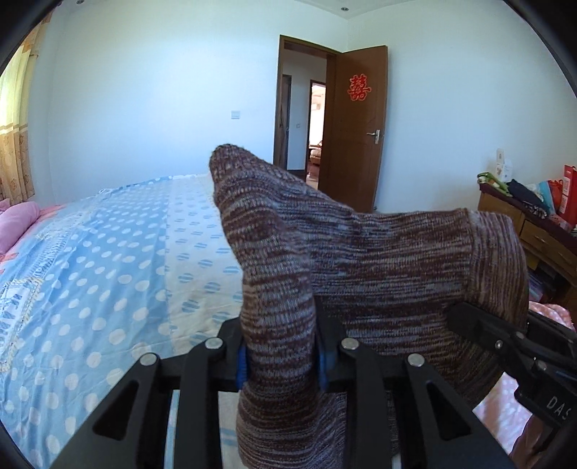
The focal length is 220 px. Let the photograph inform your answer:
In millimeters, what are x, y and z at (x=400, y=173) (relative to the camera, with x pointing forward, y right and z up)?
(1867, 1166, 700)

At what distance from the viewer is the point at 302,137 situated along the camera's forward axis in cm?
380.0

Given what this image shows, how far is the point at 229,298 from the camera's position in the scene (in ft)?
0.915

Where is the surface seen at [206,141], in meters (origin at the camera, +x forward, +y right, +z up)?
(1.977, -0.768, 1.046)

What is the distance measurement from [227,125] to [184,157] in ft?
1.818

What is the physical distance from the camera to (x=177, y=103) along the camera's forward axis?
5.429 feet

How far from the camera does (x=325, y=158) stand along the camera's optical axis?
2.778 metres

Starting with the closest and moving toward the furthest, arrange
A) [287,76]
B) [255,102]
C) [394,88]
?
[394,88] < [255,102] < [287,76]

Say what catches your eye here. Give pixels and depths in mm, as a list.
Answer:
- polka-dot bedspread (108, 271): 294 mm

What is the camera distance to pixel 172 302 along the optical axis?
0.257 meters

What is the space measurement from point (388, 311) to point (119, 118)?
244.7cm

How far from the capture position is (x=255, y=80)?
1.857m

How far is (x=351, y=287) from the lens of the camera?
126mm

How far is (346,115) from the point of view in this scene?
2.236 m

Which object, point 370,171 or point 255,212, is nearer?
point 255,212

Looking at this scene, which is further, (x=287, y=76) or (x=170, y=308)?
(x=287, y=76)

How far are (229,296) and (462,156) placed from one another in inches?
75.48

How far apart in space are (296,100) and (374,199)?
2.478 metres
